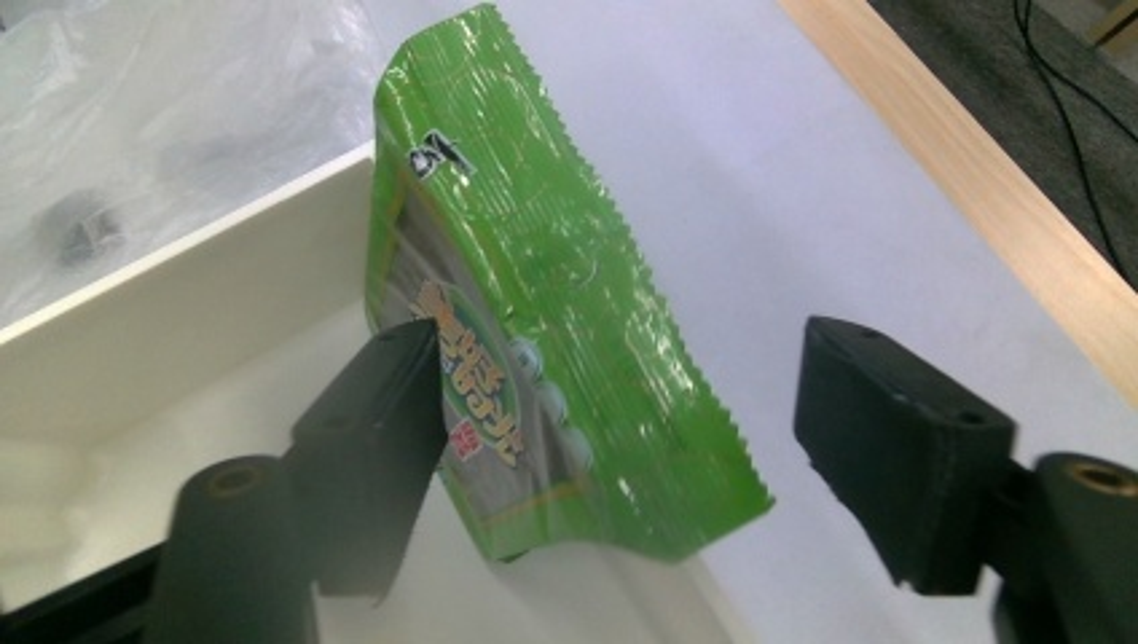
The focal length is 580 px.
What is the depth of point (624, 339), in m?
0.11
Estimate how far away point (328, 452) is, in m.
0.07
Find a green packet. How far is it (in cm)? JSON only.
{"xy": [535, 309], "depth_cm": 11.3}
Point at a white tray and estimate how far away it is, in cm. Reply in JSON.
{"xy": [175, 350], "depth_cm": 20.0}
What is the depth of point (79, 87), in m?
0.27
